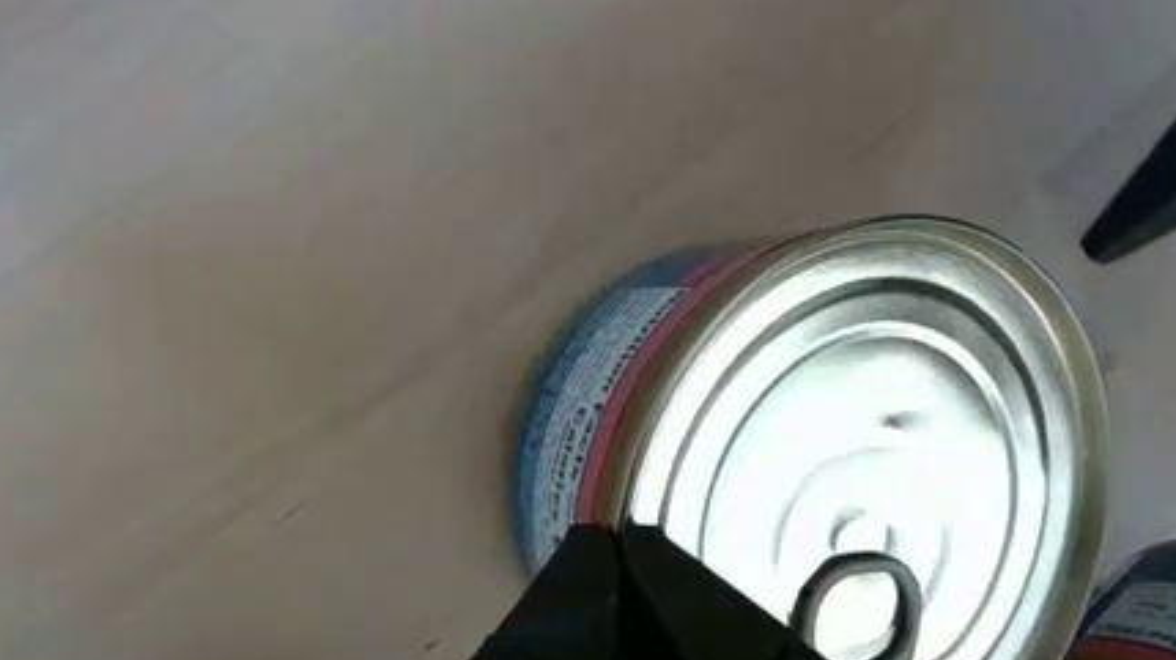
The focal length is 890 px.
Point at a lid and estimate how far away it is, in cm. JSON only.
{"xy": [875, 425], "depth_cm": 12.7}
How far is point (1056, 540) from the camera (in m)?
0.138
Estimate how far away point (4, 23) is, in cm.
11.3
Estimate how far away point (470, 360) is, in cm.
14.2
